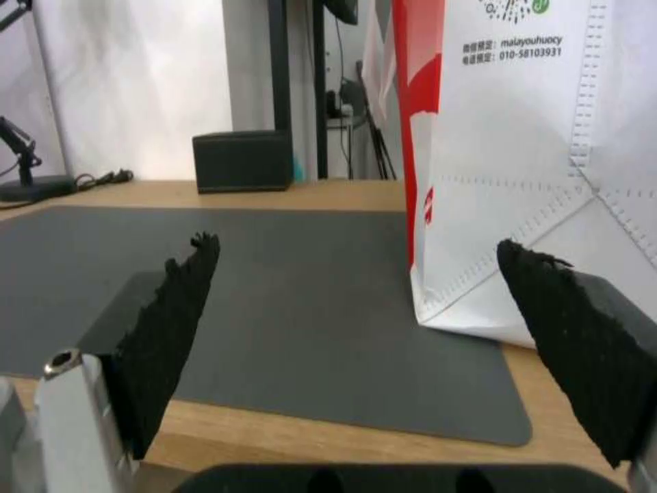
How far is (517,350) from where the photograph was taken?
0.923 feet

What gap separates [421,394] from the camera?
245 mm

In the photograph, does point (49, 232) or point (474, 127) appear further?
point (49, 232)

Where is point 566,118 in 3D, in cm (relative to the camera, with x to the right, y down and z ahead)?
(14.8, -6.1, 20.8)

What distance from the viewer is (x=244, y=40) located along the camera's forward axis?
92.0cm

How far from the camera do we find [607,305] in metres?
0.086

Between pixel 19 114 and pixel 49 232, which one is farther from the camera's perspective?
pixel 19 114

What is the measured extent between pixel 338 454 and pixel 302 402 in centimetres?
4.5

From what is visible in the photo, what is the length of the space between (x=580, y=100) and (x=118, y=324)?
253 millimetres

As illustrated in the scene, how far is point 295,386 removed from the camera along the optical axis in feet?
0.839

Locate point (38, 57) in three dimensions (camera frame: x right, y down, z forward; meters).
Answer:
(-0.793, -0.387, 0.896)

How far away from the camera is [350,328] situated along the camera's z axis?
12.41 inches

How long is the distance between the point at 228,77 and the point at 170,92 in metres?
0.167

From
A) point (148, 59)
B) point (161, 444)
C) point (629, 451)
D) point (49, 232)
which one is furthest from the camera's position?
point (148, 59)

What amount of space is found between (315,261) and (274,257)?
5.7 cm

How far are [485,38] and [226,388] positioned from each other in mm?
265

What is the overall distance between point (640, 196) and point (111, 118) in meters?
1.119

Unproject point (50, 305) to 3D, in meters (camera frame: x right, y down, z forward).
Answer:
(-0.310, 0.047, 0.365)

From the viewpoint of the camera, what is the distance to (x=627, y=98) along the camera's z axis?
0.637 feet

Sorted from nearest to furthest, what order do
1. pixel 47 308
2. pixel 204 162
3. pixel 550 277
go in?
pixel 550 277, pixel 47 308, pixel 204 162

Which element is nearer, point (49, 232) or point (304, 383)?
point (304, 383)

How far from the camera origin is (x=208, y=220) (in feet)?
1.941

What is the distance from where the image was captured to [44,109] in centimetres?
92.4
